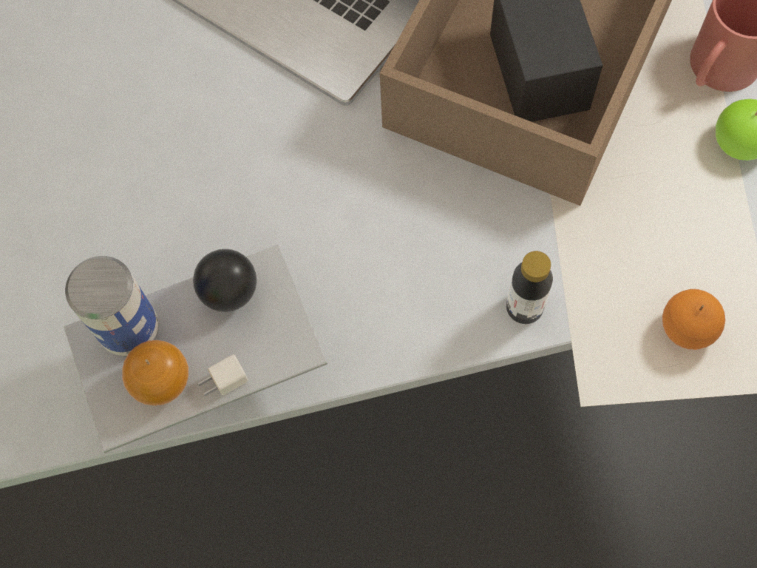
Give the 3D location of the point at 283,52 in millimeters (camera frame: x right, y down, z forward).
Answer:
(-120, -291, 1355)

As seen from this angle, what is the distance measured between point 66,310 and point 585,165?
614 millimetres

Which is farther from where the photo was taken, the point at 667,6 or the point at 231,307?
the point at 667,6

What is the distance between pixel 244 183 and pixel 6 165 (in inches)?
11.65

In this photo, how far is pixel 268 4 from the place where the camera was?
4.537 feet

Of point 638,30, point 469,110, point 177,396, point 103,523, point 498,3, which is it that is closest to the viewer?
point 177,396

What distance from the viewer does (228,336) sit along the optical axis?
1.147 metres

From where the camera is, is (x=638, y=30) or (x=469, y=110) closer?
(x=469, y=110)

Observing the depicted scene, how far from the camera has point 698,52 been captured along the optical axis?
1312 millimetres

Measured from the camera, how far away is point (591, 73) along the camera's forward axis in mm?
1241

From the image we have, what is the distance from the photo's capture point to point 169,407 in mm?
1119

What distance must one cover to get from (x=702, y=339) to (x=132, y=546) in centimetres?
110.6

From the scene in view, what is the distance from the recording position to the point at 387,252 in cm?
126.1

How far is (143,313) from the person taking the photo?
108.9 cm

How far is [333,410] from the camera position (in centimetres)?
192.9

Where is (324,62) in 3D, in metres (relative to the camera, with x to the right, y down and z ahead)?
(-0.067, -0.277, 1.348)

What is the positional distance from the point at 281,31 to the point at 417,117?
0.770ft
